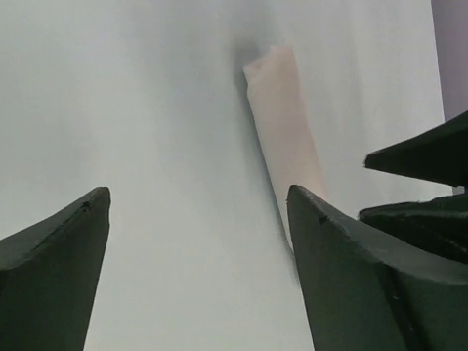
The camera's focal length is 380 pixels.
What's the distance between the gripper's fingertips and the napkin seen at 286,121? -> around 27.3cm
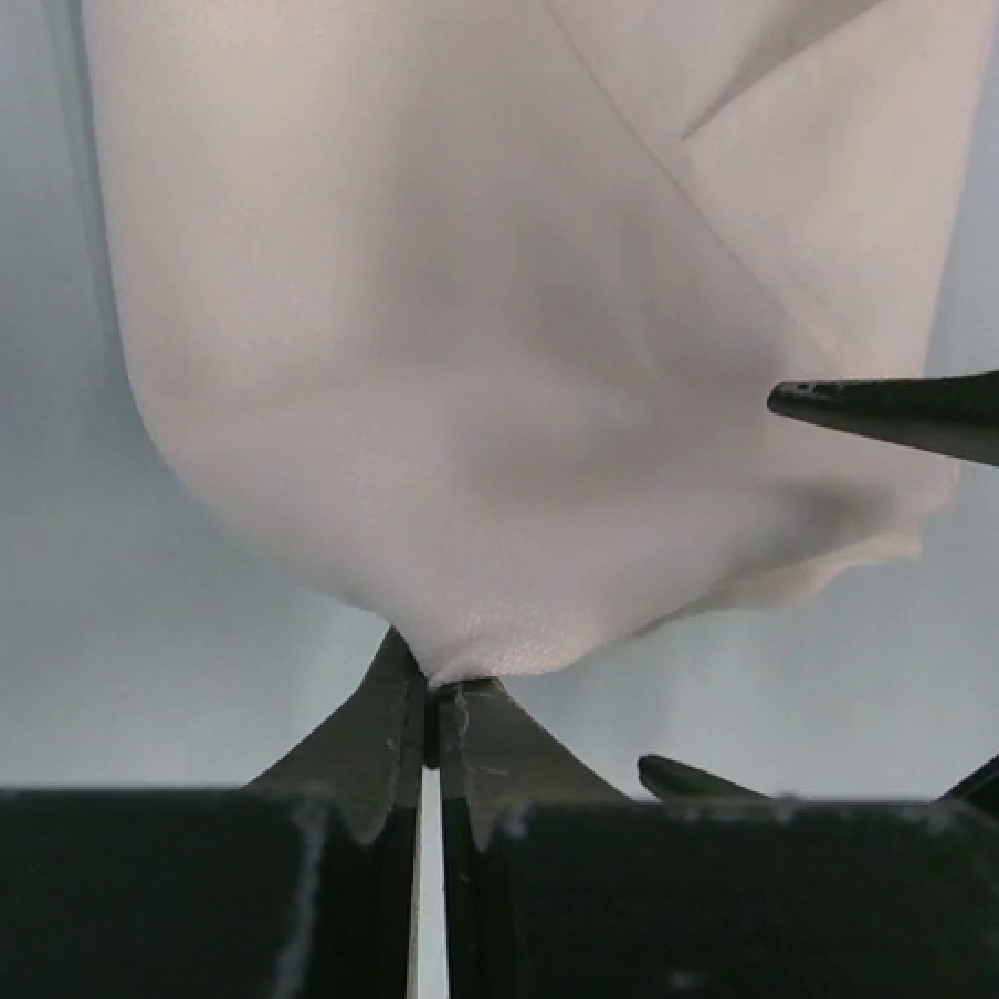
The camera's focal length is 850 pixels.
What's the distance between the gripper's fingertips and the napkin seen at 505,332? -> around 6.8cm
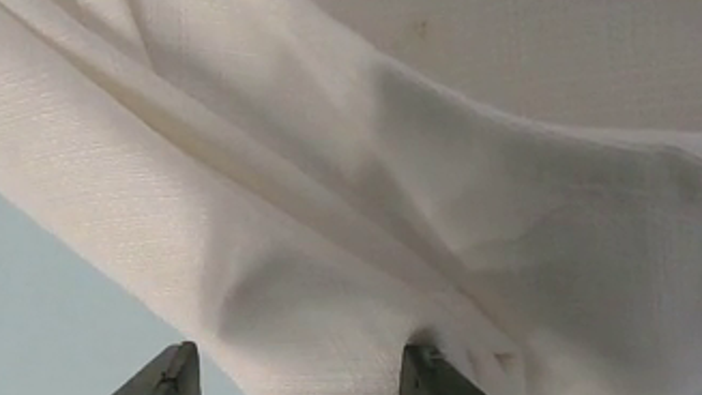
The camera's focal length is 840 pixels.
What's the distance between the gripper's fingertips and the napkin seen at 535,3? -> around 7.1cm
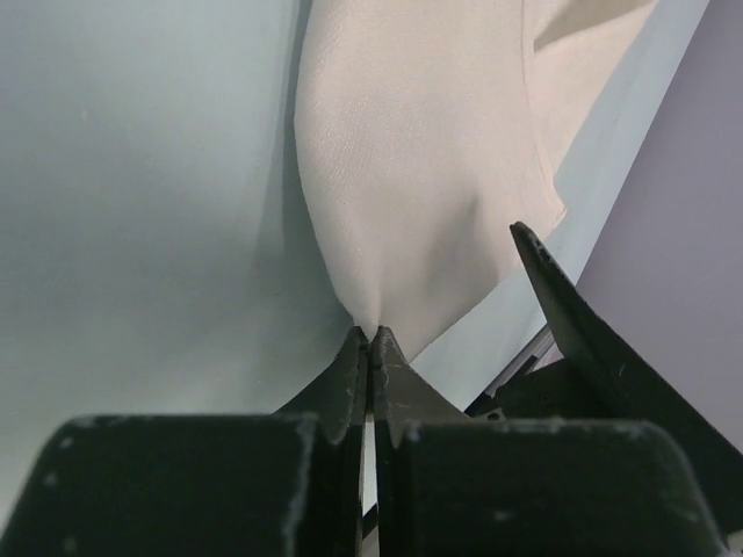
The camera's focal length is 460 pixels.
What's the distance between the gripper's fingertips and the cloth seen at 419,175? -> around 6.7cm
